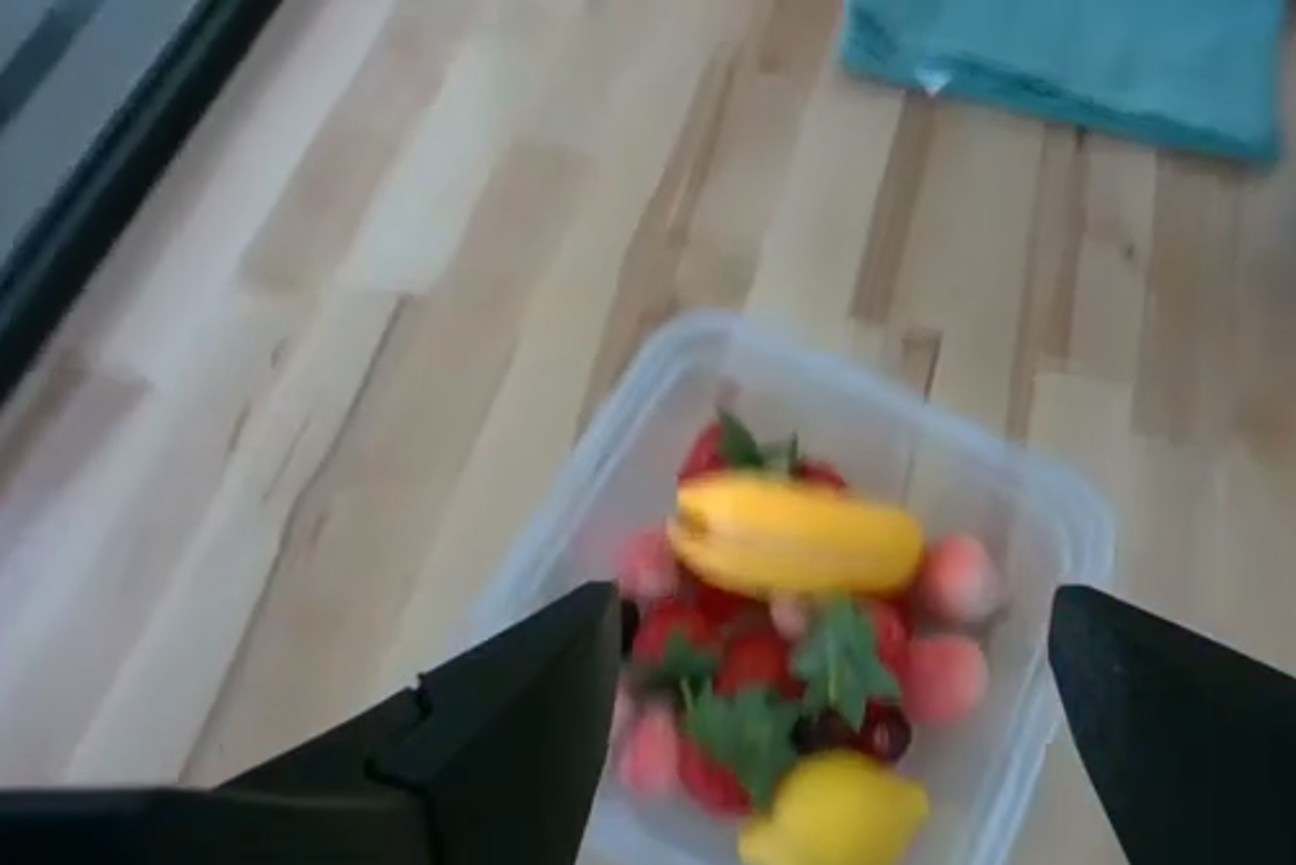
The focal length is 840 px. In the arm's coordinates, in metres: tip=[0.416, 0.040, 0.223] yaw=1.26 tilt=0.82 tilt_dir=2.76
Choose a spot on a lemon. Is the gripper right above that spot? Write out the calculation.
Lemon: at (827, 843)
Going straight down, the gripper lands at: (761, 781)
Error right in the picture ≈ 0.020 m
Error up in the picture ≈ -0.018 m
Picture right, in the arm's axes = (cos(yaw), sin(yaw)) = (cos(1.26), sin(1.26)) = (0.306, 0.952)
Picture up, in the arm's axes = (-sin(yaw), cos(yaw)) = (-0.952, 0.306)
Move = error right × picture right + error up × picture up = 0.020 × (0.306, 0.952) + (-0.018) × (-0.952, 0.306) = (0.023, 0.014) m
Target = tip + move = (0.416, 0.040) + (0.023, 0.014) = (0.439, 0.054) m
Distance to move = √(0.023² + 0.014²) = 0.027 m
Lined up (within 0.02 m)? 0.027 ≥ 0.02, so no
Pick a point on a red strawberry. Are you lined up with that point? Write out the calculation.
Red strawberry: at (713, 788)
Going straight down, the gripper lands at: (761, 781)
Error right in the picture ≈ -0.015 m
Error up in the picture ≈ 0.000 m
Picture right, in the arm's axes = (cos(yaw), sin(yaw)) = (cos(1.26), sin(1.26)) = (0.306, 0.952)
Picture up, in the arm's axes = (-sin(yaw), cos(yaw)) = (-0.952, 0.306)
Move = error right × picture right + error up × picture up = -0.015 × (0.306, 0.952) + 0.000 × (-0.952, 0.306) = (-0.005, -0.014) m
Target = tip + move = (0.416, 0.040) + (-0.005, -0.014) = (0.411, 0.026) m
Distance to move = √((-0.005)² + (-0.014)²) = 0.015 m
Lined up (within 0.02 m)? 0.015 < 0.02, so yes
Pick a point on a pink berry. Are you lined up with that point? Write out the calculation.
Pink berry: at (943, 682)
Going straight down, the gripper lands at: (761, 781)
Error right in the picture ≈ 0.064 m
Error up in the picture ≈ 0.033 m
Picture right, in the arm's axes = (cos(yaw), sin(yaw)) = (cos(1.26), sin(1.26)) = (0.306, 0.952)
Picture up, in the arm's axes = (-sin(yaw), cos(yaw)) = (-0.952, 0.306)
Move = error right × picture right + error up × picture up = 0.064 × (0.306, 0.952) + 0.033 × (-0.952, 0.306) = (-0.012, 0.071) m
Target = tip + move = (0.416, 0.040) + (-0.012, 0.071) = (0.404, 0.111) m
Distance to move = √((-0.012)² + 0.071²) = 0.072 m
Lined up (within 0.02 m)? 0.072 ≥ 0.02, so no
